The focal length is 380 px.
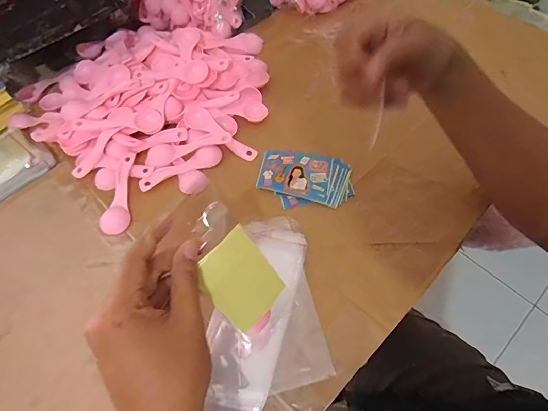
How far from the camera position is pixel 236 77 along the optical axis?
579mm

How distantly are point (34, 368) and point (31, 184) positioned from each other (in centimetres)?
24.9

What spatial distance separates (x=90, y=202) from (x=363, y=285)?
35.6cm

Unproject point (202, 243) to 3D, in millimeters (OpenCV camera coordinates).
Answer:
(-59, 32, 323)

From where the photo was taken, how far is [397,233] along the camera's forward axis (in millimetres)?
445

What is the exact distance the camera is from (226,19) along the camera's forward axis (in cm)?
64.9

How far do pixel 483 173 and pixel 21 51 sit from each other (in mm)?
597

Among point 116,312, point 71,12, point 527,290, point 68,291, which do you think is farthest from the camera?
point 527,290

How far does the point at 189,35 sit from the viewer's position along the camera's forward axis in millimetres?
576

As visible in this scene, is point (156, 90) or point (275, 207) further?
point (156, 90)

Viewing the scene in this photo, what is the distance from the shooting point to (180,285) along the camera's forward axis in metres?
0.282

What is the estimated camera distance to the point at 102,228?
47.5 cm

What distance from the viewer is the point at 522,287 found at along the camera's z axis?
1.272 m

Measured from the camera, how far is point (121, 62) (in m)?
0.548

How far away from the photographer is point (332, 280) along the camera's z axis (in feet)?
1.372

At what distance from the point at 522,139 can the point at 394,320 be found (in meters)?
0.233

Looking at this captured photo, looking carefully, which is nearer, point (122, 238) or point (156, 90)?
point (122, 238)

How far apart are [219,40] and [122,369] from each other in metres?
0.537

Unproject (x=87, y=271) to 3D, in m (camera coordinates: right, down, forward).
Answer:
(-0.214, 0.076, 0.451)

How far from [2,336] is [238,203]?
289mm

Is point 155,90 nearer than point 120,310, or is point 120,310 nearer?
point 120,310

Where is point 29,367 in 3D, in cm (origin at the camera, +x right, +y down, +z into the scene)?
(-24.6, 16.4, 40.0)

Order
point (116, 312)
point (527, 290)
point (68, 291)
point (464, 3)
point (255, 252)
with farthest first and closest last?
1. point (527, 290)
2. point (464, 3)
3. point (68, 291)
4. point (255, 252)
5. point (116, 312)
